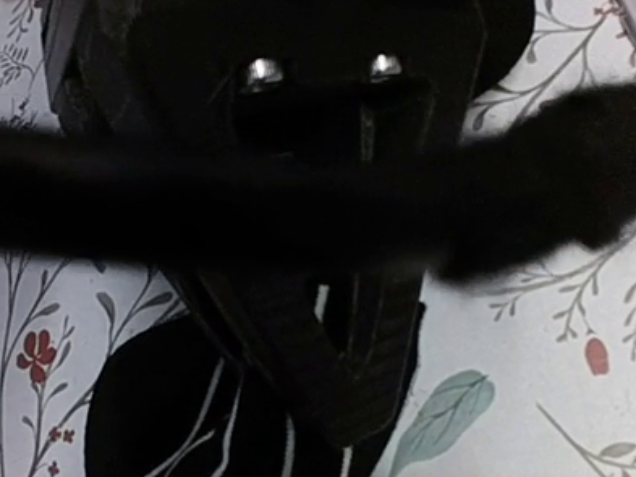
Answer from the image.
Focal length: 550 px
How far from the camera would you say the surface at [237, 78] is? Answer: 3 inches.
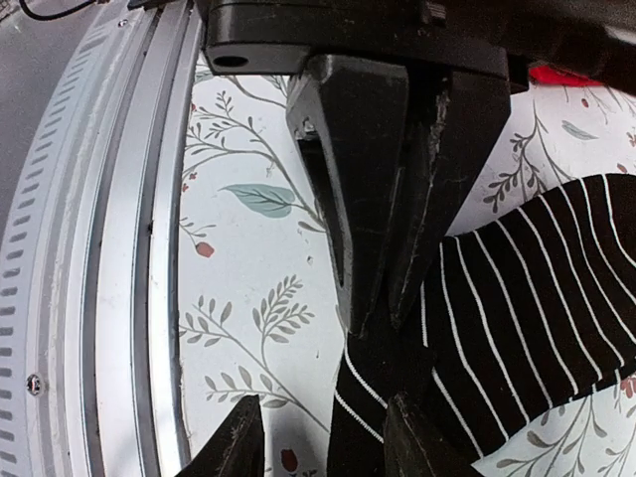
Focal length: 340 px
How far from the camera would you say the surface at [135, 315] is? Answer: 5 inches.
